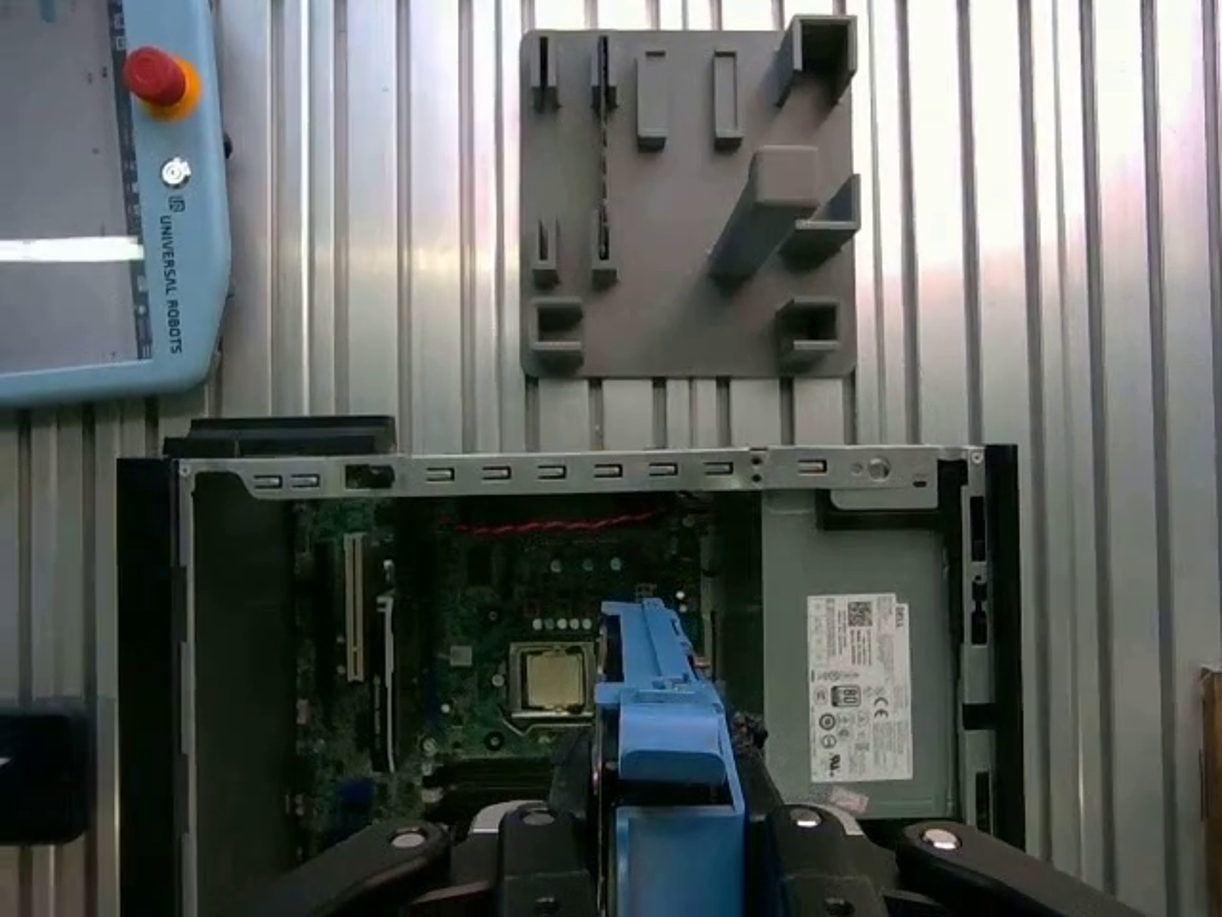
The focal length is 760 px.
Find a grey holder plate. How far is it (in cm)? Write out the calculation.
Position in the image: (690, 249)
Edge pixels: (522, 197), (858, 197)
Span in the image = 858 - 522 = 336 px
Real span ≈ 19.9 cm
Depth = focal length · real span / span in the image = 760 · 19.9 / 336 = 45.0 cm
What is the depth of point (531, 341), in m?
0.43
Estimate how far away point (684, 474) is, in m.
0.30
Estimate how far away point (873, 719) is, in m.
0.31
